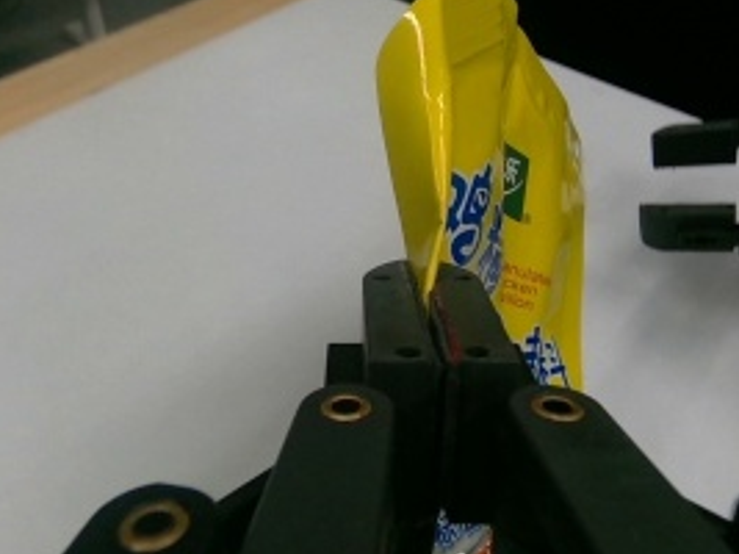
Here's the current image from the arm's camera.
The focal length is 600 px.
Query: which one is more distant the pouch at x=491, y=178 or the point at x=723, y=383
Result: the point at x=723, y=383
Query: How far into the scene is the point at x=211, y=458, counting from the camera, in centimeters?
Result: 24cm
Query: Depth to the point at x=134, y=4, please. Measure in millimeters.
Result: 1661mm
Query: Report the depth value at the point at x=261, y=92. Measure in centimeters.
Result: 41cm
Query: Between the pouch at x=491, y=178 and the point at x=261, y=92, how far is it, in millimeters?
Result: 310mm
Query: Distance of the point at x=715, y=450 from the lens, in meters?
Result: 0.26m
